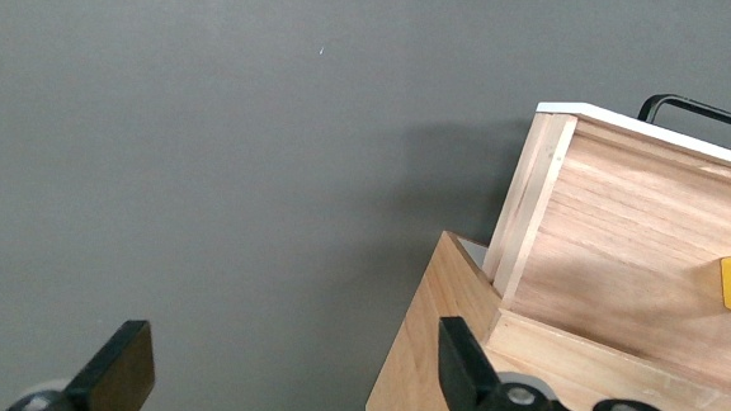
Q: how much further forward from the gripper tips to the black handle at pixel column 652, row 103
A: 26.8 centimeters
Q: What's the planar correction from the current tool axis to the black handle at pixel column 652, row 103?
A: right: 29.1 centimeters; up: 9.3 centimeters
